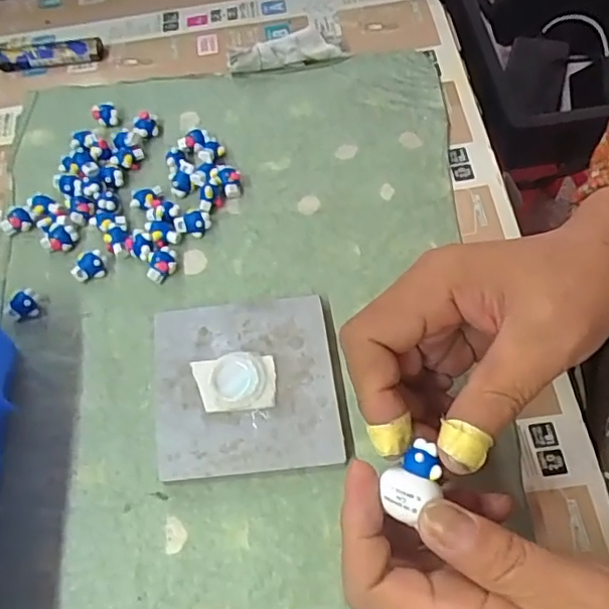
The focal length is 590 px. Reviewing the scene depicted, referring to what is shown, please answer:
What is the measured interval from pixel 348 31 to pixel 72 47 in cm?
21.0

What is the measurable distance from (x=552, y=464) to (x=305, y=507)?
5.02 inches

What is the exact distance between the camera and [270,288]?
35.6 cm

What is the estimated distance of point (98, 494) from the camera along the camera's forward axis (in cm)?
30.3

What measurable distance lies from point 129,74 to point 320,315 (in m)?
0.26

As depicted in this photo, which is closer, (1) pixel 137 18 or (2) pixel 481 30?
(1) pixel 137 18

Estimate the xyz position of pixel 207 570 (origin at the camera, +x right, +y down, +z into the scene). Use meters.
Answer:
(-0.047, 0.130, 0.282)

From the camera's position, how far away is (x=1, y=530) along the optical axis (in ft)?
0.98

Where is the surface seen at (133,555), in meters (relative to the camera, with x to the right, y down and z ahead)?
(-0.085, 0.124, 0.287)

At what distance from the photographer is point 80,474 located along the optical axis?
309mm

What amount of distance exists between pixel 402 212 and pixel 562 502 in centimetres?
19.1

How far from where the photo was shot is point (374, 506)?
0.758ft

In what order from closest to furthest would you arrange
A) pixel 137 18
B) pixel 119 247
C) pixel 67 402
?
pixel 67 402, pixel 119 247, pixel 137 18

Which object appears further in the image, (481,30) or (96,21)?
(481,30)

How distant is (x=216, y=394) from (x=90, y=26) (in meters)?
0.35

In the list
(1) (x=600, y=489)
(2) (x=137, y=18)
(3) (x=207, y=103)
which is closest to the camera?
(1) (x=600, y=489)

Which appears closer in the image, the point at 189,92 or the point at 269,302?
the point at 269,302

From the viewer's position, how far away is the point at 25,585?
0.28m

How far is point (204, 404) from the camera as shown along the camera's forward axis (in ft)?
1.02

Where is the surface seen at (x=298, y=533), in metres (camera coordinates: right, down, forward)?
(-0.003, 0.114, 0.288)

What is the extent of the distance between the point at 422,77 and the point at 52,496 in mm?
362

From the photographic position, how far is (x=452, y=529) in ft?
0.71

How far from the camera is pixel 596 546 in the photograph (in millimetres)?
276
